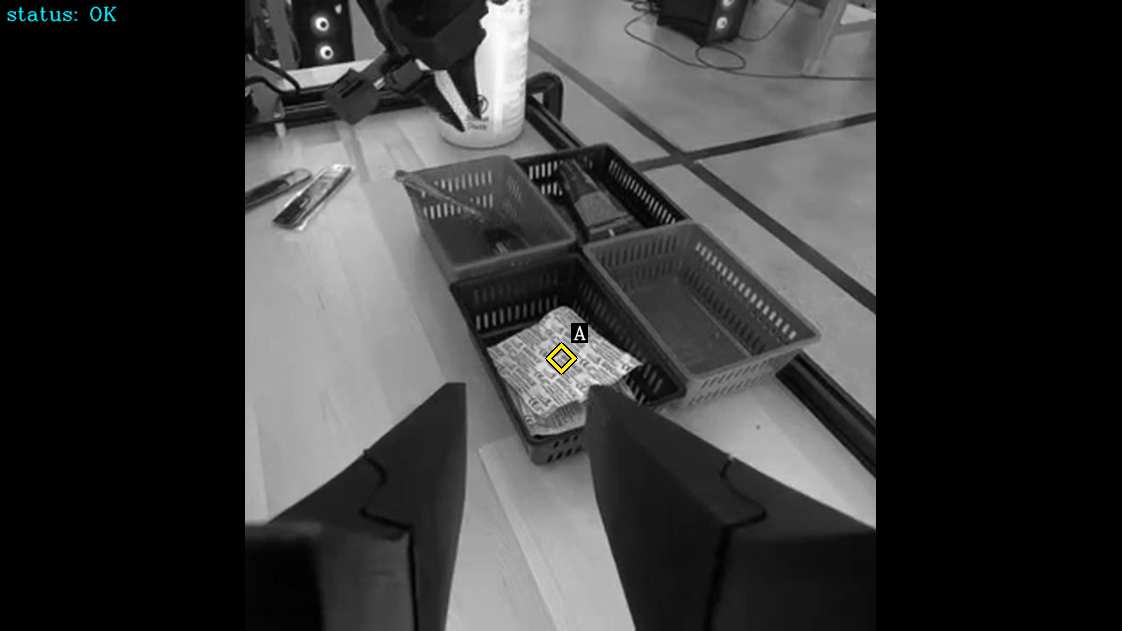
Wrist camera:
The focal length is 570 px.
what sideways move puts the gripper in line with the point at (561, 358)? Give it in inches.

2.0 to the right

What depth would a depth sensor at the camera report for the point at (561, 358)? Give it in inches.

16.4

